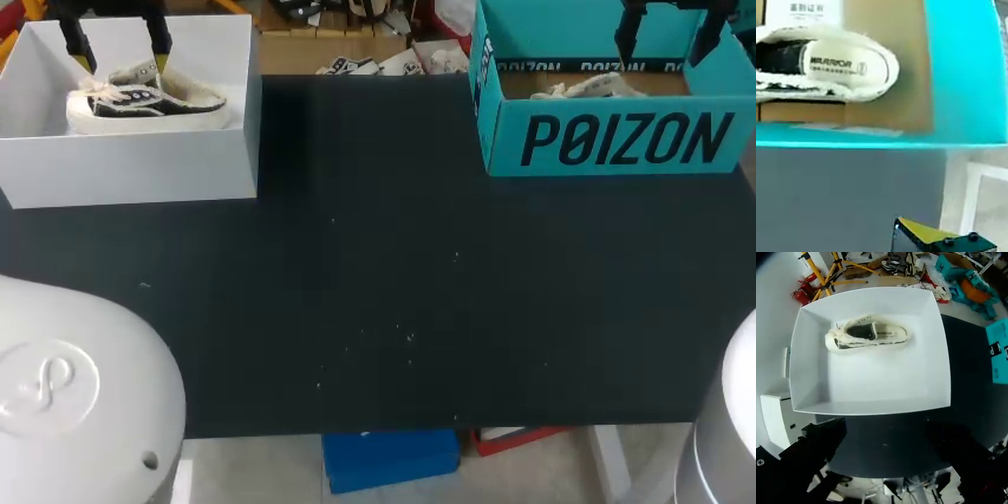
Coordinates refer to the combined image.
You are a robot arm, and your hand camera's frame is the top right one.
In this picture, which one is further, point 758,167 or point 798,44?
point 758,167

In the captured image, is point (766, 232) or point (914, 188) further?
point (914, 188)

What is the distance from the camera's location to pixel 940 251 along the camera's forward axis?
83 mm

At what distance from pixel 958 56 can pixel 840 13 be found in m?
0.17

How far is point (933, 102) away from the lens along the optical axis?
1.265ft

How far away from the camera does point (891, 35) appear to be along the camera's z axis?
1.217ft

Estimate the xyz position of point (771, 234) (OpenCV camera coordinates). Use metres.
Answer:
(-0.146, 0.152, 0.317)

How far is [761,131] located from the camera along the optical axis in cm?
22.6

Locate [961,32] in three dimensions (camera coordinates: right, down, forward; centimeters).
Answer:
(10.8, -11.5, 31.0)

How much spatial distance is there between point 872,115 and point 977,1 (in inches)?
8.12

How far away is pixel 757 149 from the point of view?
1.026 ft

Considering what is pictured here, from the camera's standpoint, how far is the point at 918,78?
381 mm

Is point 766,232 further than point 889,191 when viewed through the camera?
No

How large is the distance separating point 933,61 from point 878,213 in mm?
236

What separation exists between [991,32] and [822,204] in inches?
11.95

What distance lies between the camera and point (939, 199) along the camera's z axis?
1.310 ft

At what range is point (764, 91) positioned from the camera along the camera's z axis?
24.7 cm
